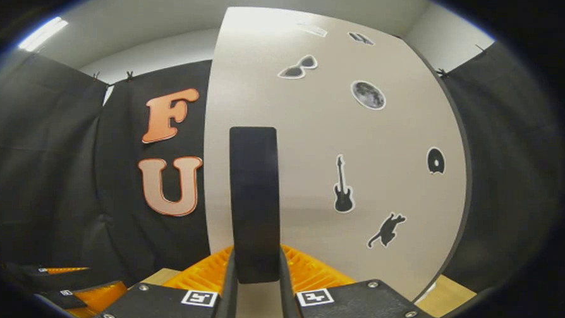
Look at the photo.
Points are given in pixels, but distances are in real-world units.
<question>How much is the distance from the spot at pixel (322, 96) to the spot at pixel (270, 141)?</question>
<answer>11.6 cm</answer>
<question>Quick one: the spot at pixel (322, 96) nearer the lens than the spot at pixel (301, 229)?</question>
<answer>No</answer>
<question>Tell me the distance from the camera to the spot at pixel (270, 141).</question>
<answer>14.4 cm</answer>
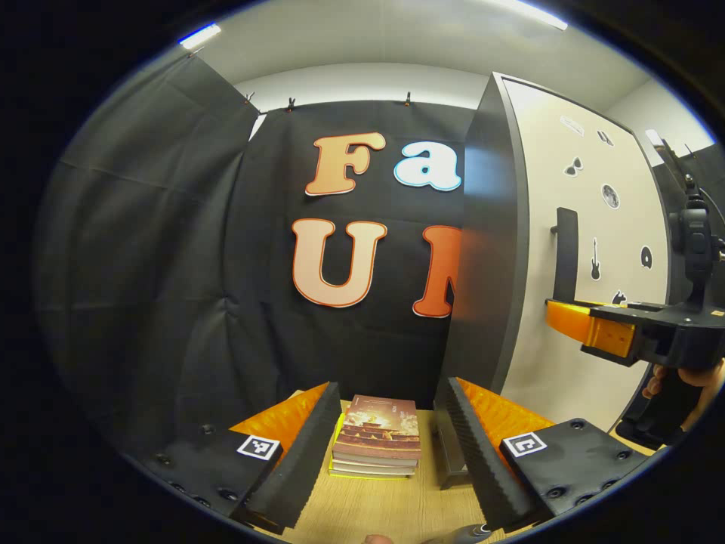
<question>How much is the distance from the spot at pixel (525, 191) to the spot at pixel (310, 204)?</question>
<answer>67.3 cm</answer>
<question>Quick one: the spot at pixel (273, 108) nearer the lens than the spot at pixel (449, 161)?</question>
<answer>No</answer>
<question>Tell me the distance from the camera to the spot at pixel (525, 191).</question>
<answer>24.2 cm</answer>
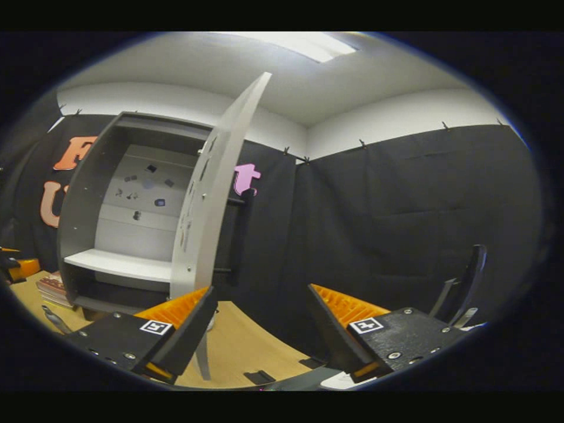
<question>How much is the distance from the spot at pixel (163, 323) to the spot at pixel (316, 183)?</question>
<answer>109.6 cm</answer>
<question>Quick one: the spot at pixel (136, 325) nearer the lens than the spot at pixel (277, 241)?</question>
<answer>Yes</answer>
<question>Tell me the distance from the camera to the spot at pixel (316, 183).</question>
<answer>109.5 cm</answer>
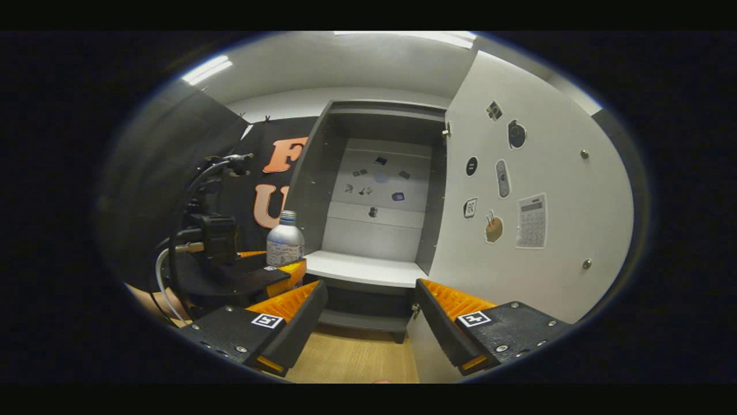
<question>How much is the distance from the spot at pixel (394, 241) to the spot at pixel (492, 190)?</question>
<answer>29.3 cm</answer>
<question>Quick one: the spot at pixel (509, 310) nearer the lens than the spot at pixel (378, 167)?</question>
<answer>Yes</answer>
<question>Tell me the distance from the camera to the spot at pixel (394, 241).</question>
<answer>38.6 cm</answer>
